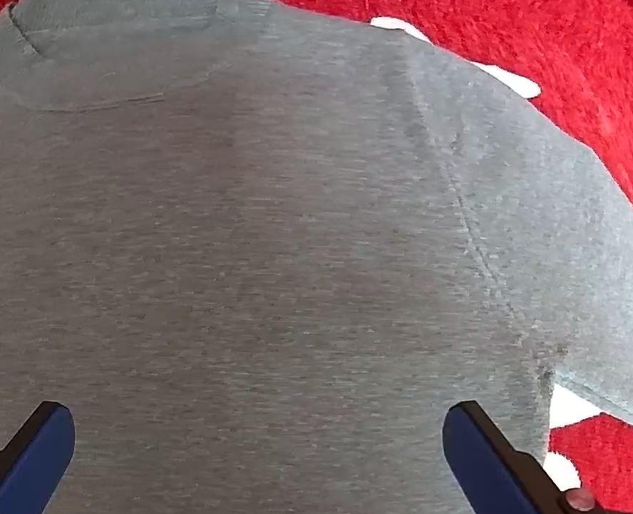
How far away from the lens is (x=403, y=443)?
148mm

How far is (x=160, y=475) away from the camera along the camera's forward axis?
13.3 centimetres

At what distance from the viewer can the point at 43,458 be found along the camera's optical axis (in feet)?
0.25

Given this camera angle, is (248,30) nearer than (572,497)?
No

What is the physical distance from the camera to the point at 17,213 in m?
0.17

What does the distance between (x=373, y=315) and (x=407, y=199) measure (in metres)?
0.05

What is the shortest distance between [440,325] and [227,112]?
0.421 ft

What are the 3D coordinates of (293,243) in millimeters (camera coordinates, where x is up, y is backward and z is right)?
(5, -168, -9)

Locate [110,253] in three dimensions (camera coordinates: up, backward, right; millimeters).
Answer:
(2, -165, -84)

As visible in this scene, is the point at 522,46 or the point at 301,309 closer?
the point at 301,309

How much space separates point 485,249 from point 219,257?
0.362ft

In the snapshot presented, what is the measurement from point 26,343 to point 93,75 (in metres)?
0.13

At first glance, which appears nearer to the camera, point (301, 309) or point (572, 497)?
point (572, 497)

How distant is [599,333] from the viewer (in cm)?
17.4

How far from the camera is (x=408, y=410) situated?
0.15 meters

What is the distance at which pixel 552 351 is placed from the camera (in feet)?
0.55

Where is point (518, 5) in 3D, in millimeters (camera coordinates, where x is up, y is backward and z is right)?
(159, -223, 134)

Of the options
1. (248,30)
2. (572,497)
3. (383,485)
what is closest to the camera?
(572,497)

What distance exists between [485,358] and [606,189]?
128 millimetres

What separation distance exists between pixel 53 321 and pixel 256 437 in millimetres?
96

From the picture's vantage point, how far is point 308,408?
0.15m

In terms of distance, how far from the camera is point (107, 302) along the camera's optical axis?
0.519ft

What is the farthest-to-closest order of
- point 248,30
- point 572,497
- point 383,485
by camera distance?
1. point 248,30
2. point 383,485
3. point 572,497
